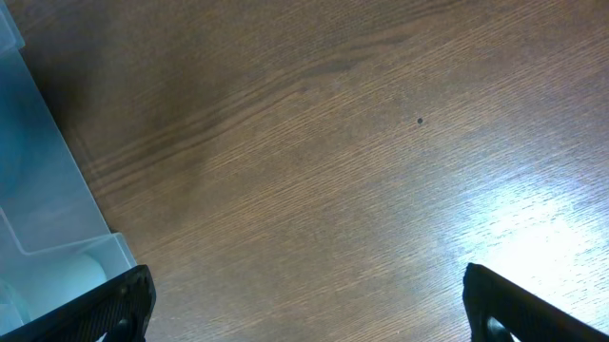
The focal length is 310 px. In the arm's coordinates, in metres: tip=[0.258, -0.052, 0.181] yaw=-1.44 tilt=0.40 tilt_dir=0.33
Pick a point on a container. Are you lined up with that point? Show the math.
Container: at (64, 255)
Where the gripper would land: (319, 200)
Gap right in the picture ≈ -0.220 m
Gap up in the picture ≈ -0.049 m
Picture right, in the arm's axes = (cos(yaw), sin(yaw)) = (cos(-1.44), sin(-1.44)) = (0.130, -0.991)
Picture up, in the arm's axes = (-sin(yaw), cos(yaw)) = (0.991, 0.130)
Move = gap right · picture right + gap up · picture up = -0.220 · (0.130, -0.991) + (-0.049) · (0.991, 0.130) = (-0.077, 0.212) m
Target = tip + move = (0.258, -0.052) + (-0.077, 0.212) = (0.181, 0.160) m
Distance to move = √((-0.077)² + 0.212²) = 0.226 m
Lined up (within 0.02 m)? 0.226 ≥ 0.02, so no
